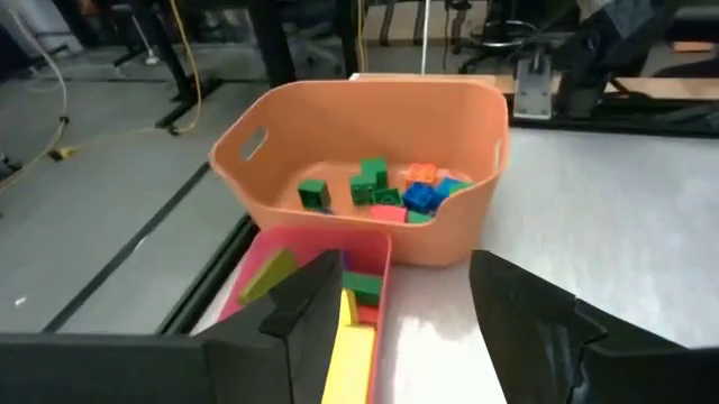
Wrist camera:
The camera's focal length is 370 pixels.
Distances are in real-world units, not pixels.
What's the as-the-crow-flies distance from the point at column 426, row 248 to the point at column 233, row 83? Roughly is fine. Use a full sentence.
=> The real-world distance between the point at column 426, row 248 and the point at column 233, row 83 is approximately 10 feet.
How far is the point at column 106, row 44 from me, looking through this camera? Roughly is fine. Use a full sentence.
=> The point at column 106, row 44 sits 12 feet from the camera.
Camera-to-point at column 233, row 83 range? Roughly is fine. Use a full sentence.
=> From where the picture was taken, the point at column 233, row 83 is about 10 feet away.
farther from camera: the point at column 143, row 170 or the point at column 426, row 248? Use a full sentence.
=> Between the point at column 426, row 248 and the point at column 143, row 170, the one that lies farther from the camera is the point at column 143, row 170.
The point at column 52, row 39 to the point at column 106, row 44, how far? Roughly is fine. Use a full sentence.
=> The 3D distance between the point at column 52, row 39 and the point at column 106, row 44 comes to 2 feet.
Could you estimate how far the point at column 52, row 39 is from the camera? Roughly is fine. Use a full sentence.
=> Measured from the camera, the point at column 52, row 39 is 12 feet away.
